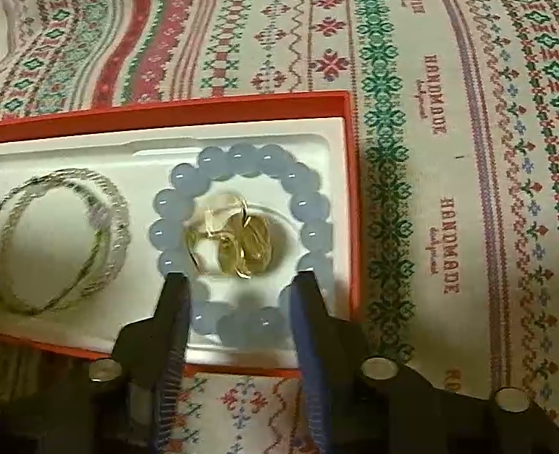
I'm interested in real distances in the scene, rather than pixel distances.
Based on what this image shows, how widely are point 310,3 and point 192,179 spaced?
143 millimetres

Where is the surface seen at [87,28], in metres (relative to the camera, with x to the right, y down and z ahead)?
(-0.132, -0.136, 0.267)

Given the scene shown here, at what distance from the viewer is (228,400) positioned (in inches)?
6.64

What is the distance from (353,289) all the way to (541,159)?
0.377 ft

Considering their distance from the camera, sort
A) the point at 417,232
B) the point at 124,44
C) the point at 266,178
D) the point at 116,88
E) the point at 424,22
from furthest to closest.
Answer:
the point at 124,44, the point at 116,88, the point at 424,22, the point at 417,232, the point at 266,178

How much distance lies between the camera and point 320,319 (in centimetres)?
9.9

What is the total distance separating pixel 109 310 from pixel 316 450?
0.09 metres

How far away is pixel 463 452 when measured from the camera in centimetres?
7.0

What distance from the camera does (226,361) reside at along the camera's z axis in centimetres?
13.5

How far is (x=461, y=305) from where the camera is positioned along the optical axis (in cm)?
16.6

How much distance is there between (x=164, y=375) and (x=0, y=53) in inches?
12.76

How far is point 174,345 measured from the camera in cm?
9.2

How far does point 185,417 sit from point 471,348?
11.5 cm

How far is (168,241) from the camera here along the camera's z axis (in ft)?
0.52

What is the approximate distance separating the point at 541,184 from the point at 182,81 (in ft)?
0.59

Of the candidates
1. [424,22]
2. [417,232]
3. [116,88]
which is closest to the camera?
[417,232]

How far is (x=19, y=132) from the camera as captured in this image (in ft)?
0.56

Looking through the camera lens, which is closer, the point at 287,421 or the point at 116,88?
the point at 287,421

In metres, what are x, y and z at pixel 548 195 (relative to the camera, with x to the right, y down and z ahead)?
(0.117, -0.010, 0.169)

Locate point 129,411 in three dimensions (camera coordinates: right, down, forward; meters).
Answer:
(-0.026, 0.034, 0.072)

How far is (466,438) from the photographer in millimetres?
69

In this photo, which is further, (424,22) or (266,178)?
(424,22)

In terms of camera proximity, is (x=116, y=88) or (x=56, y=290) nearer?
(x=56, y=290)
